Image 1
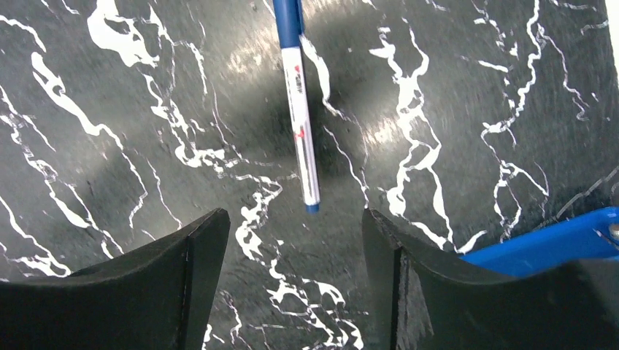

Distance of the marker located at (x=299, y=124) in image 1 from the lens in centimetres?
18.4 centimetres
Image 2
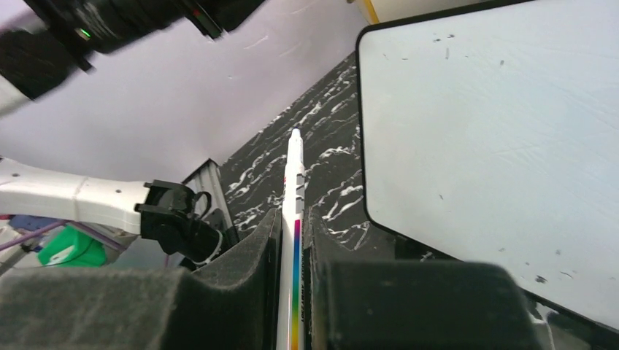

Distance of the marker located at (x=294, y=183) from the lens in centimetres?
15.0 centimetres
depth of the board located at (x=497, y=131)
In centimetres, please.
22.3 centimetres
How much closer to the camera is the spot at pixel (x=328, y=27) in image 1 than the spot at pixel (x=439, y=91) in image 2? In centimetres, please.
8.1 centimetres
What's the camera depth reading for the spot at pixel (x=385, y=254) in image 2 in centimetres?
35.8 centimetres
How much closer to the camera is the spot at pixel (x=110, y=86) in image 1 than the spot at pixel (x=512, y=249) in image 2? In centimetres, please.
5.4 centimetres
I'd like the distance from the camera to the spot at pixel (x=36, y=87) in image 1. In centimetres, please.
18.6 centimetres
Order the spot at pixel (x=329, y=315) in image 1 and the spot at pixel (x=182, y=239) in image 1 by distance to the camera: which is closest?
The spot at pixel (x=182, y=239) in image 1
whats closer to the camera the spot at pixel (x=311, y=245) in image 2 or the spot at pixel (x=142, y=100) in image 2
The spot at pixel (x=311, y=245) in image 2
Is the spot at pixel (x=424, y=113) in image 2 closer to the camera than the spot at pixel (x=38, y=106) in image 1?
No
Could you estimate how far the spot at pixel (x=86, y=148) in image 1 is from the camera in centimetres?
20.0 centimetres
